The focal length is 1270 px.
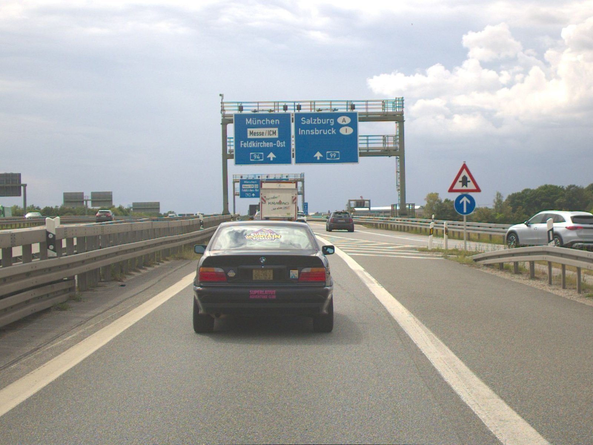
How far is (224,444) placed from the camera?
8086mm

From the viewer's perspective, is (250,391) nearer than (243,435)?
No

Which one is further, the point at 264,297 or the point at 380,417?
the point at 264,297

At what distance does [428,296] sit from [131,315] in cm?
579

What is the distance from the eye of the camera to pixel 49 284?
1674 centimetres

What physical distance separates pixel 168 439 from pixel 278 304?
5432 mm

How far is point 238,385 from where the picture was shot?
427 inches

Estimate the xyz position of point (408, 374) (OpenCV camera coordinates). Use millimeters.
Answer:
(1027, 1383, 11638)

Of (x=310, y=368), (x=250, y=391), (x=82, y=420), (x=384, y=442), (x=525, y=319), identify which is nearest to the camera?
(x=384, y=442)

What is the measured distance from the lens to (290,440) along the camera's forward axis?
8318 mm

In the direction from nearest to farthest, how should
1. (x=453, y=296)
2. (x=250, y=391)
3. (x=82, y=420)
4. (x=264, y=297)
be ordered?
1. (x=82, y=420)
2. (x=250, y=391)
3. (x=264, y=297)
4. (x=453, y=296)

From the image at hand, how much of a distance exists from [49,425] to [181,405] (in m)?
1.34

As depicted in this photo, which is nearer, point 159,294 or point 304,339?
point 304,339

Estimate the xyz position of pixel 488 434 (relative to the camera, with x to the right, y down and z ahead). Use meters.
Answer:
(1.30, 1.42, 8.56)

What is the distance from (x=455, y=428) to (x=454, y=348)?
16.2 ft

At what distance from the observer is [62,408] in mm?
9605

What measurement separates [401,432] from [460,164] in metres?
35.9

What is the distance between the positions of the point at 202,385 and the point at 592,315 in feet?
28.2

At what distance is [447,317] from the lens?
687 inches

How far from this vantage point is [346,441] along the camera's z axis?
828 cm

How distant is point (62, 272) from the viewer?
17.7 m

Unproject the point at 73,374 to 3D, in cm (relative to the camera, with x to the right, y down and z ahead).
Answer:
(-201, 136, 1151)

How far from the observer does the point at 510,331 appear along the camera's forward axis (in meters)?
15.4
